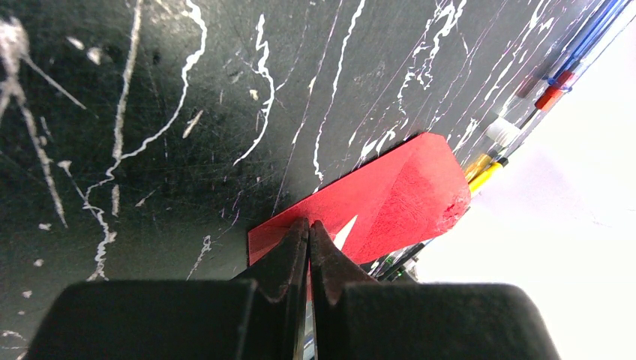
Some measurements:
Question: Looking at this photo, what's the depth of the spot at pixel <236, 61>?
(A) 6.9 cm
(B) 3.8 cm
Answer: A

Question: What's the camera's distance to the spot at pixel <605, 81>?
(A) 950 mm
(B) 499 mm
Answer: B

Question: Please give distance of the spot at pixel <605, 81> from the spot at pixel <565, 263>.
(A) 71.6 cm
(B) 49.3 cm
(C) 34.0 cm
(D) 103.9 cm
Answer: C

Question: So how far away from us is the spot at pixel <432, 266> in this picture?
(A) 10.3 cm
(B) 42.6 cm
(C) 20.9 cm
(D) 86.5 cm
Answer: D

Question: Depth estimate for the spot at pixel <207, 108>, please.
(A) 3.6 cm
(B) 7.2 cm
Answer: B

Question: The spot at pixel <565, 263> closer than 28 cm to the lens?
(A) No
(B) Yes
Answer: A

